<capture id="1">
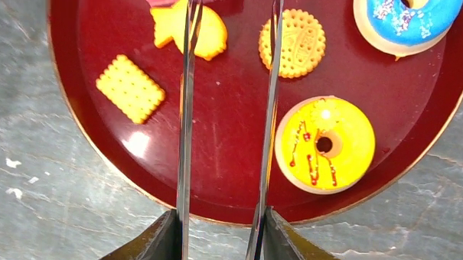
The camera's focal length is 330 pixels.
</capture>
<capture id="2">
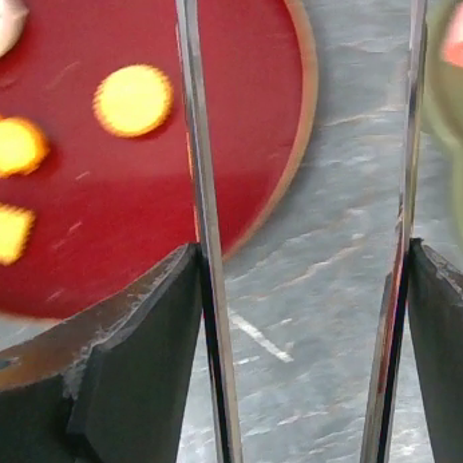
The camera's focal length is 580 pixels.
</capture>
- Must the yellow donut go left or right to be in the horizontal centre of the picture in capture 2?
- Right
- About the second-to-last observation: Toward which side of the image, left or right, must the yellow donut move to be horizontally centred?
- Left
